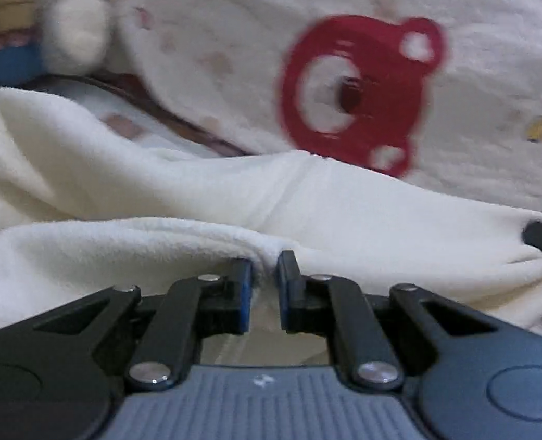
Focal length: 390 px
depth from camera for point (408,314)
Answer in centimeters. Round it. 8 cm
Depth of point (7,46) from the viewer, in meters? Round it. 0.39 m
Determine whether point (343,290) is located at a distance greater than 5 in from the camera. no
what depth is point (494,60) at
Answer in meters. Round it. 0.41 m
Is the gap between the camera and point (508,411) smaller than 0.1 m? yes
